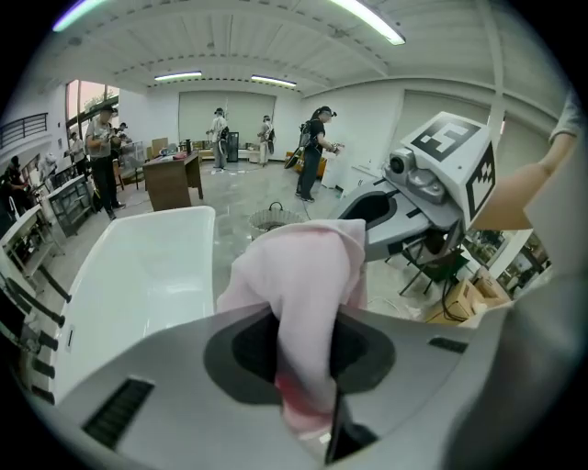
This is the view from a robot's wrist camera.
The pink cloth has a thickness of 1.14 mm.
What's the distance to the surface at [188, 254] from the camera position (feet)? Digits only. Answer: 2.6
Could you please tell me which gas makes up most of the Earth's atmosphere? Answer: Nitrogen
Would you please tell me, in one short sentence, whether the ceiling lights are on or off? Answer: The ceiling lights are on.
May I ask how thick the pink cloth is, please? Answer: 1.14 mm
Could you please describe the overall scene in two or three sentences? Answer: A gripper holds a soft pink cloth in the foreground, with a white tub to the left and another gripper device bearing black-and-white markers to the right. Behind them is a bright, white-walled room where several people wearing caps are standing. Desks, boxes and other equipment are spread around the room.
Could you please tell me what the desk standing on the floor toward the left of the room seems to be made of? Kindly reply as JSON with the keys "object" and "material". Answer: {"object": "desk", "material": "wood"}
